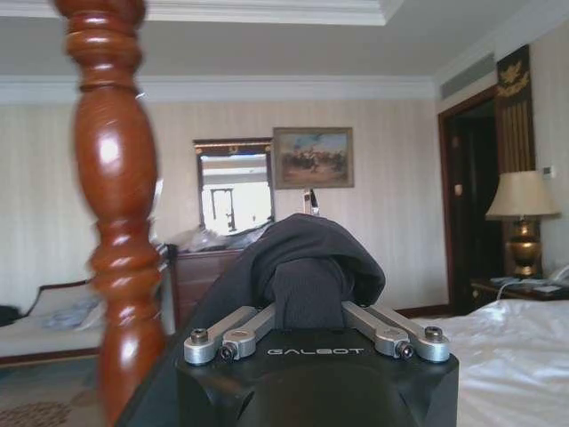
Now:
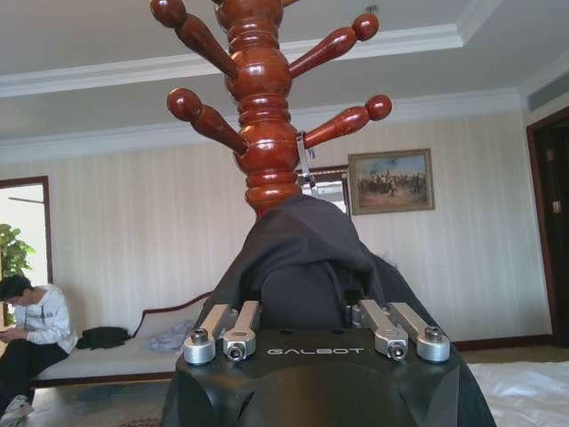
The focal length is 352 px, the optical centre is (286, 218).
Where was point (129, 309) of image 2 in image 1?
[22, 285]
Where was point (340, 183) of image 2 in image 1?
[263, 156]
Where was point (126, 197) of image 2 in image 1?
[20, 158]
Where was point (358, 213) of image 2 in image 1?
[281, 188]
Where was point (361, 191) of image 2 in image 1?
[284, 165]
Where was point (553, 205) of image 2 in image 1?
[455, 188]
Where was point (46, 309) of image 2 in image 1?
out of view
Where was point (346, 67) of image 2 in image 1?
[272, 32]
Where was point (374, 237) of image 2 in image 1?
[296, 212]
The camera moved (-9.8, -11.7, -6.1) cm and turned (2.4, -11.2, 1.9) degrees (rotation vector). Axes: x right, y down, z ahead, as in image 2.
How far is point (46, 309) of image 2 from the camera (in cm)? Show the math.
Same point in image 1: out of view, so can't triangulate
Estimated depth ≈ 278.0 cm
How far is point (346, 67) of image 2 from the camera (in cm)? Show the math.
Same point in image 1: (272, 32)
Lens distortion: small
Without the rotation = (272, 32) rotated by (-2.4, 11.2, -1.9) degrees = (335, 48)
Disparity in y = 48 - 67 = -19 px
Pixels from centre = 48 - 218 = -170 px
Depth = (focal length * move down - pixels from centre * move ahead) / disparity = (352 * (-11.7) - (-170) * (-6.1)) / (-19) = (-4118.4 - 1037) / (-19) = -5155.4 / (-19) = 271.3 cm
